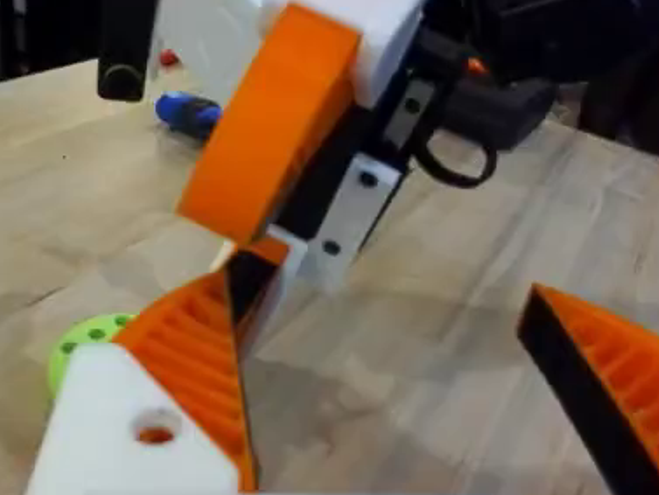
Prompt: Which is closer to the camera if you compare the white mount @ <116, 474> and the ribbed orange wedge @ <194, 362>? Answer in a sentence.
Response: Comparing how far the white mount @ <116, 474> and the ribbed orange wedge @ <194, 362> are from the camera, the nearer is the white mount.

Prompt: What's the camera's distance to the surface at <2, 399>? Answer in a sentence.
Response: The surface at <2, 399> sits 13.0 inches from the camera.

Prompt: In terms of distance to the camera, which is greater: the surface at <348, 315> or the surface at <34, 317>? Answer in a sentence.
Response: Of the pair the surface at <348, 315> and the surface at <34, 317>, the one farther out is the surface at <348, 315>.

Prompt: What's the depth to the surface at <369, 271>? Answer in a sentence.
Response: The surface at <369, 271> lies at roughly 20.8 inches from the camera.

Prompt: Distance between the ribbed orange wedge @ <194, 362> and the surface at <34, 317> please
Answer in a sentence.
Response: Going straight from the ribbed orange wedge @ <194, 362> to the surface at <34, 317> covers 12.4 inches.

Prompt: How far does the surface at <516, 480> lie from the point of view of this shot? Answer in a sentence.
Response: From the lens, the surface at <516, 480> is about 15.0 inches away.

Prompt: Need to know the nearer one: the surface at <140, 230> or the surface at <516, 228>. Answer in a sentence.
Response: Between the surface at <140, 230> and the surface at <516, 228>, the one closer to the camera is the surface at <140, 230>.

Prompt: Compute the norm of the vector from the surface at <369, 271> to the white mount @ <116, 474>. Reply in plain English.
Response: Straight-line distance, the surface at <369, 271> to the white mount @ <116, 474>: 17.5 inches.

